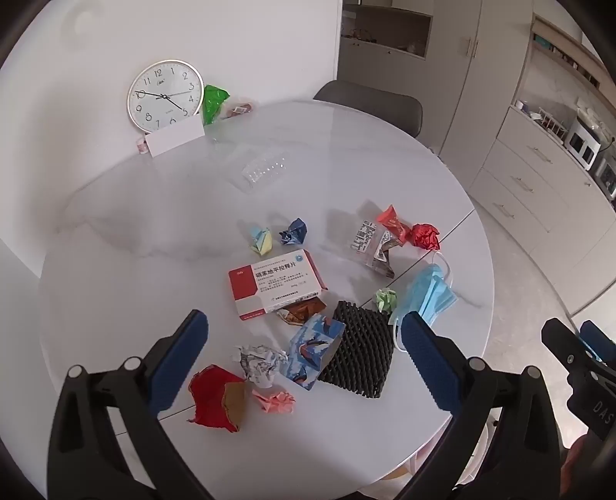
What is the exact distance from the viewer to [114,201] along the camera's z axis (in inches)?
19.25

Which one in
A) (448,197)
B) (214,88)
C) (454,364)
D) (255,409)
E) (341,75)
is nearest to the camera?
(454,364)

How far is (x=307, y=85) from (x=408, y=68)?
138.0cm

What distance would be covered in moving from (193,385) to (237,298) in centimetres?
14.5

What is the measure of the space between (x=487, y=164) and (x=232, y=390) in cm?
208.6

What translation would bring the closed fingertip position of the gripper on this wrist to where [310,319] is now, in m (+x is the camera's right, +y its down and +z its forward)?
(0.010, 0.061, 0.186)

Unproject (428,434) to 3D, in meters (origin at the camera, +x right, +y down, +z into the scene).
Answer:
(0.184, 0.271, 0.231)

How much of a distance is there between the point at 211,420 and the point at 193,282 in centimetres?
22.8

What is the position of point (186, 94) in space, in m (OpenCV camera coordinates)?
(-0.366, -0.490, 0.557)

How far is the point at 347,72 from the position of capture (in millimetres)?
2017

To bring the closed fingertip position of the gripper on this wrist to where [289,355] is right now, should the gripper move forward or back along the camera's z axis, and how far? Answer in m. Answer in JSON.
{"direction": "forward", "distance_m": 0.172}

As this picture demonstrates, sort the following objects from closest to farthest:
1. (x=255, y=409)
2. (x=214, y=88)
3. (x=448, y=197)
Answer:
(x=255, y=409), (x=448, y=197), (x=214, y=88)

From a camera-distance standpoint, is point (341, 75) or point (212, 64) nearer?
point (212, 64)

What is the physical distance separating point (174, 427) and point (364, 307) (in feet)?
1.137

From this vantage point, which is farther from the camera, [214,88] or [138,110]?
[214,88]

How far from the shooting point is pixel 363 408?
0.265 metres

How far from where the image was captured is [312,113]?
0.768m

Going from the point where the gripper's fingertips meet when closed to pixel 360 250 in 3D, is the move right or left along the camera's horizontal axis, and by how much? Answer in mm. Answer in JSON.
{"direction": "right", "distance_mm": 93}

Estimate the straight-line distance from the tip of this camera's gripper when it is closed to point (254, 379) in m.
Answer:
0.179

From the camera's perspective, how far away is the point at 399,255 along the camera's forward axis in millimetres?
413

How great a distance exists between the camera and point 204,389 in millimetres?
241

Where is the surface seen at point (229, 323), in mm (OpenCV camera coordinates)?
(-112, 110, 334)

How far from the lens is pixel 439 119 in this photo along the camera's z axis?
1530 mm

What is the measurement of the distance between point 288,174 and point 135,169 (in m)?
0.494

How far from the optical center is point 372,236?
1.257 feet

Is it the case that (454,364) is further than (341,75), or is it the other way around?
(341,75)

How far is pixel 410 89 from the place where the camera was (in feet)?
5.188
